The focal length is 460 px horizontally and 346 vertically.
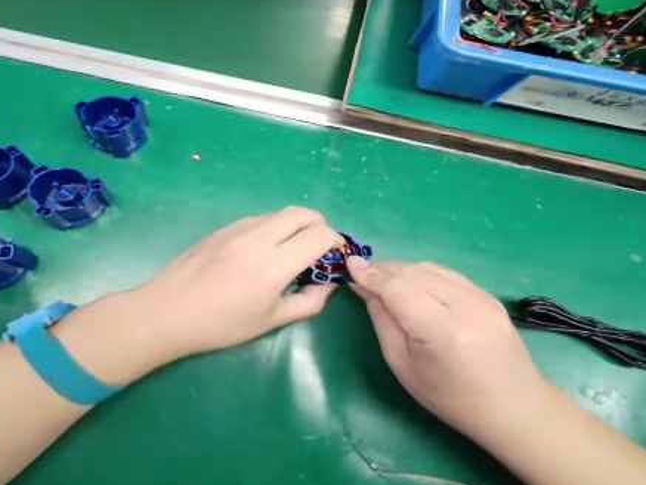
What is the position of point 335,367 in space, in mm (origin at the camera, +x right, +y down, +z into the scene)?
(5, 107, 339)

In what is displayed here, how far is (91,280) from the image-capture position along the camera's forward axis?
12.79 inches

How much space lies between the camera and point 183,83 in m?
0.382

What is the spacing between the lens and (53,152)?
339 mm

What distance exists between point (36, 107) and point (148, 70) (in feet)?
0.352

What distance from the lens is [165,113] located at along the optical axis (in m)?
0.369

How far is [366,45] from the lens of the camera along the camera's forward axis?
0.400 metres

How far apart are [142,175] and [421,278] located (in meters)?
0.230

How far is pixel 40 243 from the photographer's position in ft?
1.064

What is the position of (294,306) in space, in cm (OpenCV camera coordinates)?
(-2.0, 5.1, 30.3)

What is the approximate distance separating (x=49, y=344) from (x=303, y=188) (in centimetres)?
23.1

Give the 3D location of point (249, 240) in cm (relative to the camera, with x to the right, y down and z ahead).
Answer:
(-4.5, -0.3, 27.7)

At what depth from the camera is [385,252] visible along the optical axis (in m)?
0.383

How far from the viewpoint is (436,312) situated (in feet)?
0.867

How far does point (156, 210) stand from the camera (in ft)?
1.139

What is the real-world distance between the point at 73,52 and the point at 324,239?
0.325m

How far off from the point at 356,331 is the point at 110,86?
1.096 ft

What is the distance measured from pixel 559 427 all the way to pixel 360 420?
11.7cm
